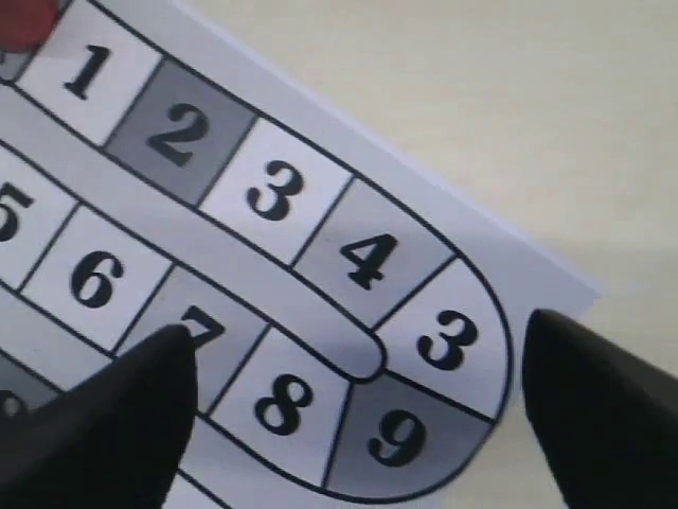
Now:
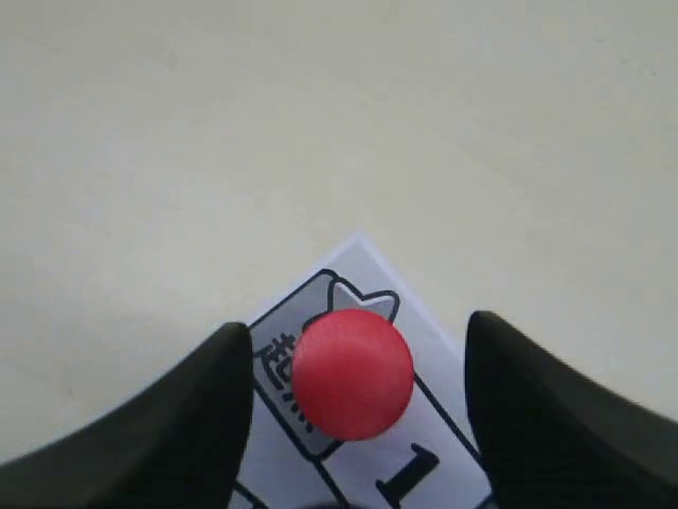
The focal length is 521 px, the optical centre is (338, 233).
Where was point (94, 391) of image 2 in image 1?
out of view
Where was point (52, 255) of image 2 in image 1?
out of view
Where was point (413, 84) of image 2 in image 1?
out of view
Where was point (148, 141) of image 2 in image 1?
out of view
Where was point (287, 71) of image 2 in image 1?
out of view
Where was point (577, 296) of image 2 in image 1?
out of view
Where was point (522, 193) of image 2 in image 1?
out of view
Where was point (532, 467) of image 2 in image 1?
on the gripper
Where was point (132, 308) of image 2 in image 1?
out of view
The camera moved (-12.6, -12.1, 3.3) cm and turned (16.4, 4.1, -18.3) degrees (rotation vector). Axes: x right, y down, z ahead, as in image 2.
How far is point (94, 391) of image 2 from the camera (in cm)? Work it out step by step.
Match in image 1: out of view, so can't triangulate
Depth ≈ 19.0 cm
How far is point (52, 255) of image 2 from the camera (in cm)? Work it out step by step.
Match in image 1: out of view, so can't triangulate
Depth ≈ 20.4 cm
